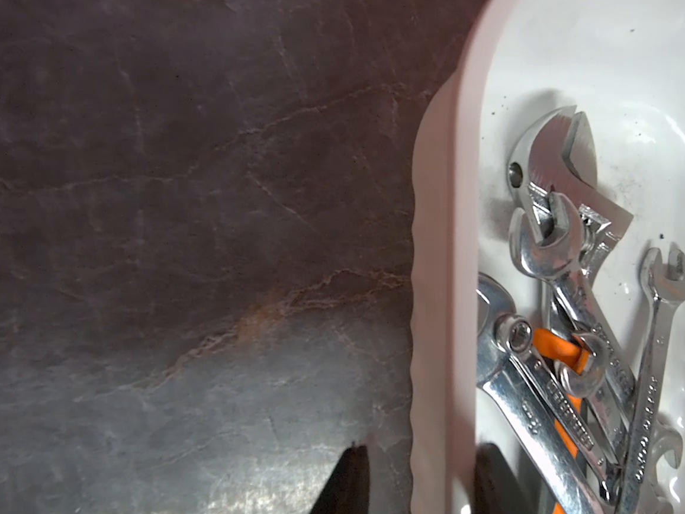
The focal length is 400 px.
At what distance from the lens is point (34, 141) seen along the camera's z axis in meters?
0.13

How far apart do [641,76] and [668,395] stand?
14.2 cm

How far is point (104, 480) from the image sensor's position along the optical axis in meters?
0.14

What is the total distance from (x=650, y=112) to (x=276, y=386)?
187mm

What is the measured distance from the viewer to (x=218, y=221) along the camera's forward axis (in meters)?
0.14

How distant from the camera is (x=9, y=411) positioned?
134mm

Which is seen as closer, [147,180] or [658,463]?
[147,180]

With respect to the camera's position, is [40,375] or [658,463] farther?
[658,463]

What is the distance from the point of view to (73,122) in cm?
12.9

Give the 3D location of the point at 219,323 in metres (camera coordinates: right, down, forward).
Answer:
(-0.037, 0.020, 0.139)

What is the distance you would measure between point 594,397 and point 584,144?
96 mm

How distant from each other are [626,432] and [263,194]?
0.566ft

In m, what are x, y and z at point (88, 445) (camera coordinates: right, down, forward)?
(-0.072, 0.052, 0.138)

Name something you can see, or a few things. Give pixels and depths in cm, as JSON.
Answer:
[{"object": "adjustable wrench", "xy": [558, 156], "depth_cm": 13.7}]

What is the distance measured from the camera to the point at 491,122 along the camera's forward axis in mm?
144

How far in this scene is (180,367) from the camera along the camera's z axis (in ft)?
0.46

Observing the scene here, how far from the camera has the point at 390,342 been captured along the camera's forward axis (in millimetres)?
148

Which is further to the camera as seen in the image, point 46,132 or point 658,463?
point 658,463
